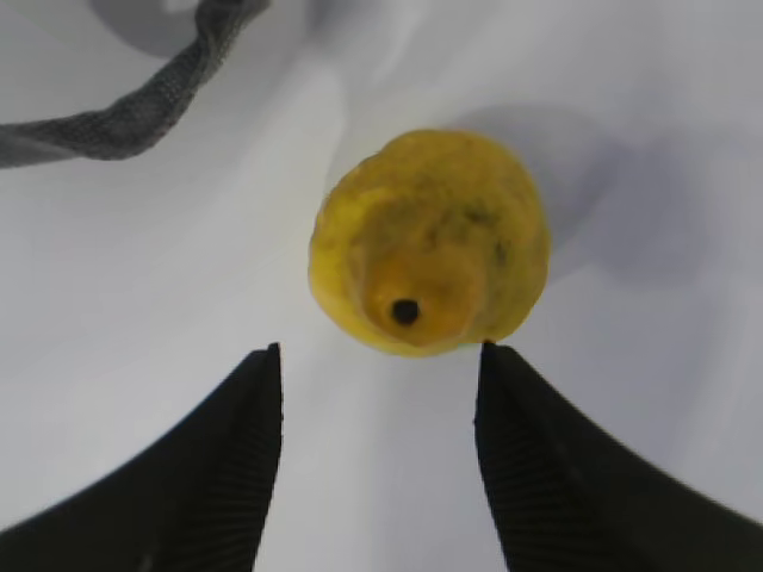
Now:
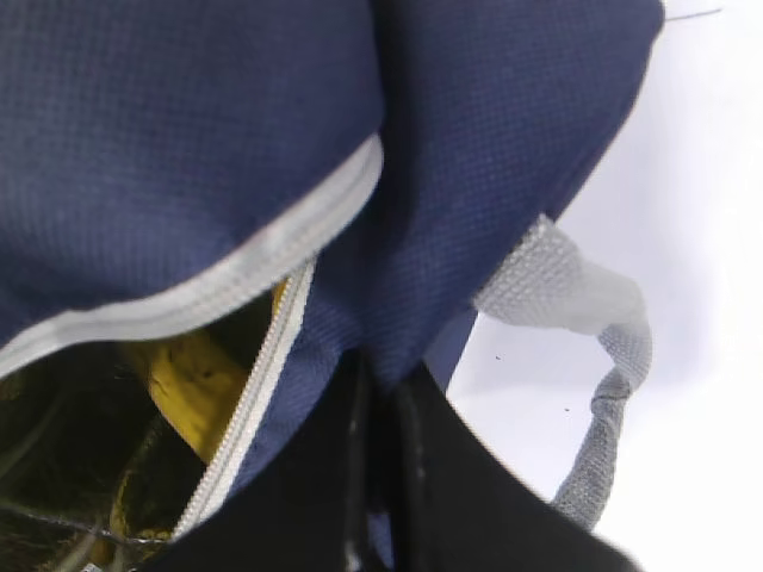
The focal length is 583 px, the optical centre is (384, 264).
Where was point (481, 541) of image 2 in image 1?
on the gripper
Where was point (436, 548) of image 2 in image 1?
on the gripper
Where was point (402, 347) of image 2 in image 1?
moved
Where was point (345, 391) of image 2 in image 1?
on the gripper
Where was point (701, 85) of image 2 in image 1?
out of view
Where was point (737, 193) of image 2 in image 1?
out of view
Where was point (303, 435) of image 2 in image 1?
on the gripper
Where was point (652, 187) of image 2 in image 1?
out of view
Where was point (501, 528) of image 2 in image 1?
on the gripper
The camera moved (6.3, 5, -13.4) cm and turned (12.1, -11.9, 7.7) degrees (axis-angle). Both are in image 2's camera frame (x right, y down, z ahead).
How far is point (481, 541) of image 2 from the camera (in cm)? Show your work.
Match in image 1: it moves with the camera, so can't triangulate
Depth ~ 6.0 cm
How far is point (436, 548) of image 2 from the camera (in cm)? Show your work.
Match in image 1: it moves with the camera, so can't triangulate
Depth ~ 5.9 cm
